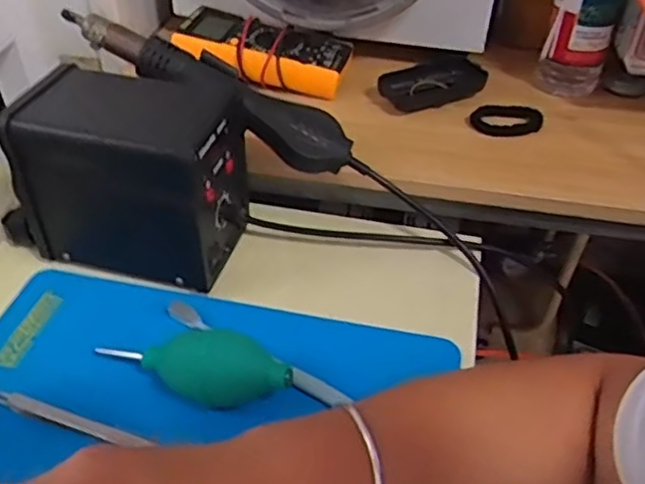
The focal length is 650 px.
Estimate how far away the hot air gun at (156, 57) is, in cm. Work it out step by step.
Endpoints: (65, 9), (336, 173)
Real size: about 25.9 cm
Size in the image = sqrt((336 - 65)^2 + (173 - 9)^2) = 317 px
Distance = focal length * real size / size in the image = 650 * 25.9 / 317 = 53.1 cm
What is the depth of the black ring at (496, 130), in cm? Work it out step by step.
Endpoints: (468, 120), (543, 120)
Real size: about 7.4 cm
Size in the image = 543 - 468 = 75 px
Distance = focal length * real size / size in the image = 650 * 7.4 / 75 = 64.1 cm
